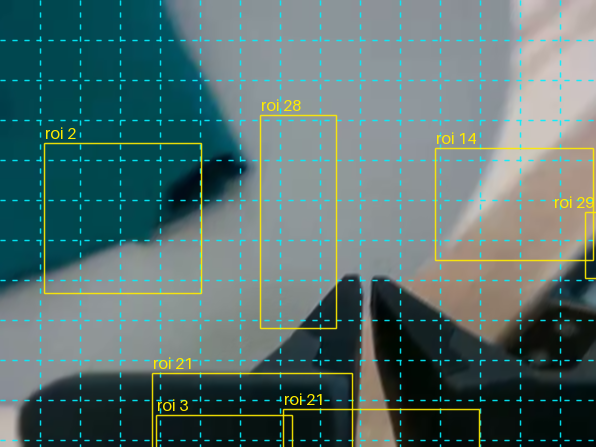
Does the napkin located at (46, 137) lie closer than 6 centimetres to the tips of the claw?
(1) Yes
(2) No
2
